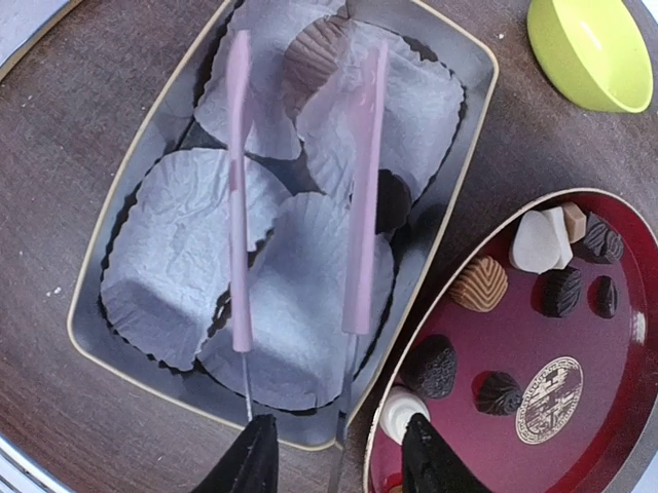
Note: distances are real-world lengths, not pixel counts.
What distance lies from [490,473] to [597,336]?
132 millimetres

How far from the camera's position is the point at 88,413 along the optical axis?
0.479ft

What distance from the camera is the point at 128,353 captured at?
0.407 feet

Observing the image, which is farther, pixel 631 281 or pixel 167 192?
pixel 631 281

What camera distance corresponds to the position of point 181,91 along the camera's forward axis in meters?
0.12

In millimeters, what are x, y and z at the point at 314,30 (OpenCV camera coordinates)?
(-10, -109, 155)

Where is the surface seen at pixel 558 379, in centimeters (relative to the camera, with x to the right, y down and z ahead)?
(16.1, 9.7, 20.2)

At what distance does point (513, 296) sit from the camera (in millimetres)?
189

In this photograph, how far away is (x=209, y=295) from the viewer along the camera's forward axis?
15.2 centimetres

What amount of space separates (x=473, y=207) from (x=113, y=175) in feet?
0.63

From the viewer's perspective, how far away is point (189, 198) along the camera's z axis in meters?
0.14

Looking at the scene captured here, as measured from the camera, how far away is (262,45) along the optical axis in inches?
5.88

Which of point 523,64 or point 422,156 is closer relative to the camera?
point 422,156

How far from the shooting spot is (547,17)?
15.0 centimetres

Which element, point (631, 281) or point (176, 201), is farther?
point (631, 281)

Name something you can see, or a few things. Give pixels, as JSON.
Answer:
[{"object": "red tray", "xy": [627, 380]}]

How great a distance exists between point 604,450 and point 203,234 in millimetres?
384

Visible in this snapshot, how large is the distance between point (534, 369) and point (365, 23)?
23.3 centimetres
